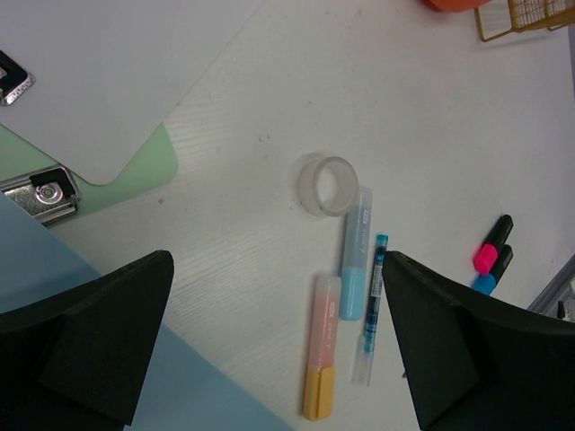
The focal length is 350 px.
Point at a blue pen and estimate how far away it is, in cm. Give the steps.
Pixel: (364, 361)
Edge pixels: (361, 382), (383, 235)
Apparent span = sqrt((383 - 361)**2 + (382 - 235)**2) = 149 px
Real span ~ 14.2 cm
Depth = focal length * real span / apparent span = 350 * 14.2 / 149 = 33.4 cm
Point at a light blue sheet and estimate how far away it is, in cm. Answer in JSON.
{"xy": [186, 395], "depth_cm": 22.2}
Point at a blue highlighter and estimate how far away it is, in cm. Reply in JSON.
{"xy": [486, 283], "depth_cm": 44.6}
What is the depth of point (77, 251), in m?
0.20
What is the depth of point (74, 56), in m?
0.19
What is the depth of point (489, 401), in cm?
7.3
